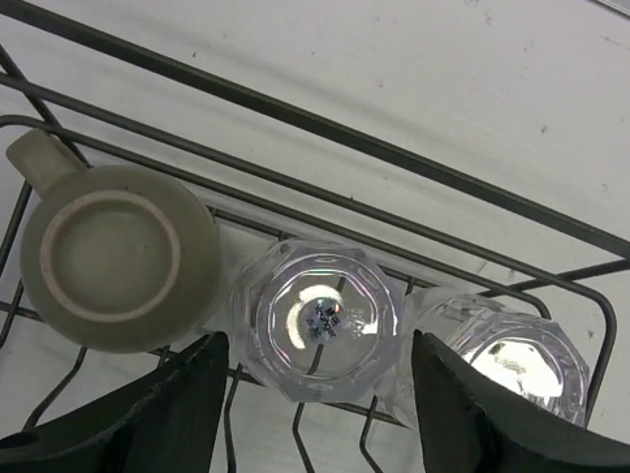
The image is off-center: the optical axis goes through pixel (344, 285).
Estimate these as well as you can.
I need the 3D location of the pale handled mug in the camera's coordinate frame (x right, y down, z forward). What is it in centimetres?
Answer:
(-6.8, -0.9, 14.9)
